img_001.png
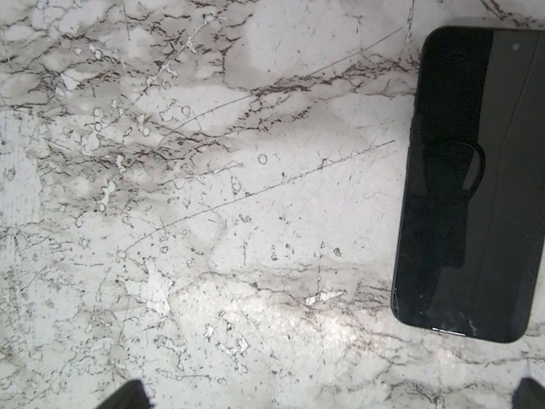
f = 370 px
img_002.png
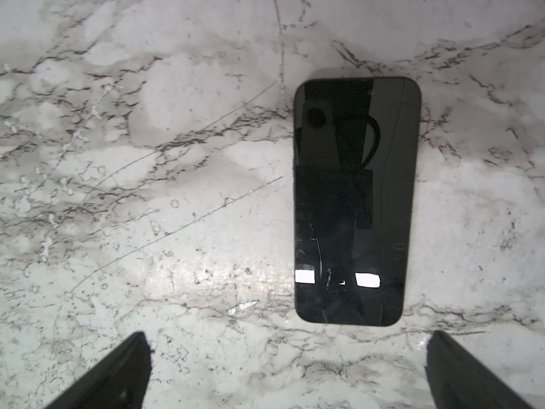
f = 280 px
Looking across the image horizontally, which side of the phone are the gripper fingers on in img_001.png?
left
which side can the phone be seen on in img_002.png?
right
